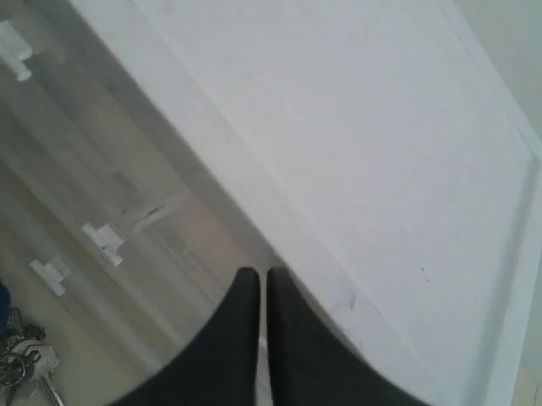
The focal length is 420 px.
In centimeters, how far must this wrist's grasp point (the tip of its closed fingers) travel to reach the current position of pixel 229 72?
8.6

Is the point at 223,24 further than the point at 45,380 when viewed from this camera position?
No

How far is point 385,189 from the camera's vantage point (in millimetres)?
202

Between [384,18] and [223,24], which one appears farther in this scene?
[384,18]

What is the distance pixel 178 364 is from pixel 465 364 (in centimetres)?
17.3

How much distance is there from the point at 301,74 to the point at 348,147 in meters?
0.04

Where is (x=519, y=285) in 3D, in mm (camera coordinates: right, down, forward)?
(144, 59, 243)

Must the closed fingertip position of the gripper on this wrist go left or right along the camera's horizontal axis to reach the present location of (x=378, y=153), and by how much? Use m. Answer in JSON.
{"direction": "right", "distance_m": 0.055}

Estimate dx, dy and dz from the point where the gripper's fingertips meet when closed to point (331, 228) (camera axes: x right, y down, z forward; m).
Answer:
(0.026, -0.013, 0.053)

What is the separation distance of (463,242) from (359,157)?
3.21 inches

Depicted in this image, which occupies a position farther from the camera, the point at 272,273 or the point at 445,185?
the point at 445,185

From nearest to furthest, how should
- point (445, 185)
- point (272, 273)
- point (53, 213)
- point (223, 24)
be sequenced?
point (272, 273) < point (223, 24) < point (445, 185) < point (53, 213)

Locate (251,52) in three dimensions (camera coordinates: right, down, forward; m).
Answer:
(-0.007, -0.053, 0.170)

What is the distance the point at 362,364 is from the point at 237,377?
0.02 metres

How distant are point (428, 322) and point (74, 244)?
263mm

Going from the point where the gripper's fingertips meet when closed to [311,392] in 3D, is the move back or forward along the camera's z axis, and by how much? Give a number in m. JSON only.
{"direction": "back", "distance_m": 0.059}

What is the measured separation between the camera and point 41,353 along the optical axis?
292mm

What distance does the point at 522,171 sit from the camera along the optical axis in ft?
0.97

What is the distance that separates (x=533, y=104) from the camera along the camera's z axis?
1.460 ft

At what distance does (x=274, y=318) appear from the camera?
9.0cm

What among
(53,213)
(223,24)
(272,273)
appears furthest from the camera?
(53,213)

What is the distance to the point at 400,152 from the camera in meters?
0.22

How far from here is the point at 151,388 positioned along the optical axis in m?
0.06

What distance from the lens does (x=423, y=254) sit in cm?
20.3

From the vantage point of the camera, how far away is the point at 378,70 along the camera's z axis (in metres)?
0.23

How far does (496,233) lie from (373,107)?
11.1 centimetres

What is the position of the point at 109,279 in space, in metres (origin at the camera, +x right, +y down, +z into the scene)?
(-0.128, 0.077, 0.336)
